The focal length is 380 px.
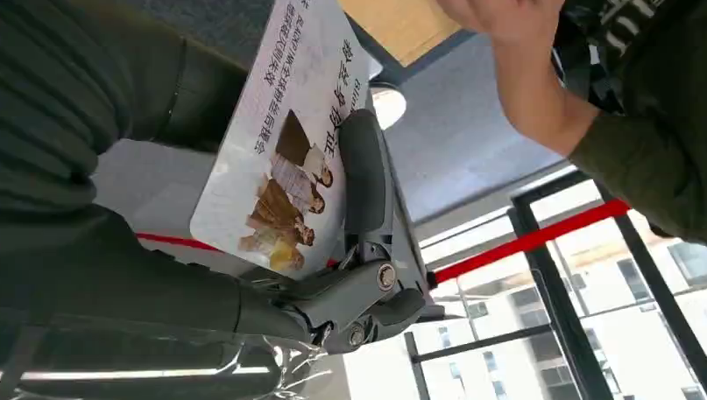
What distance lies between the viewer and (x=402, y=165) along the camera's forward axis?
214.5cm

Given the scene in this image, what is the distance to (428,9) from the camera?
442mm

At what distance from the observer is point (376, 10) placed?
430 mm

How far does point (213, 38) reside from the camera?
1.15 meters
